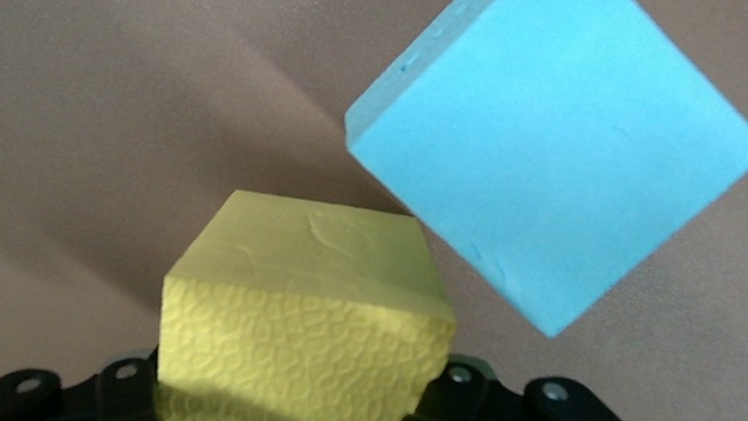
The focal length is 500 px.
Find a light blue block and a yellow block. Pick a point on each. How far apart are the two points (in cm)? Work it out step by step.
Light blue block: at (542, 126), depth ≈ 9.4 cm
Yellow block: at (309, 319), depth ≈ 10.1 cm
Offset across the image ≈ 5.9 cm
Depth offset = 10.1 - 9.4 = 0.7 cm
Distance = √(offset across the image² + depth offset²) = √(5.9² + 0.7²) = 5.9 cm
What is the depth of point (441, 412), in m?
0.095
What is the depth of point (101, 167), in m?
0.162
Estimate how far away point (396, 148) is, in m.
0.096
